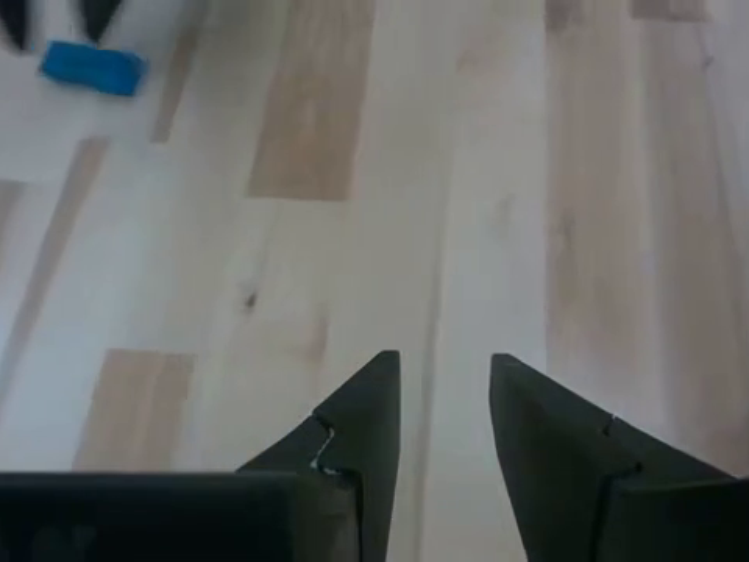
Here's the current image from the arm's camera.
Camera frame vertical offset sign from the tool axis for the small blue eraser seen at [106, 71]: up
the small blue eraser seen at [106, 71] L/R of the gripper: left
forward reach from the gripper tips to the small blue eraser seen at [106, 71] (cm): 17
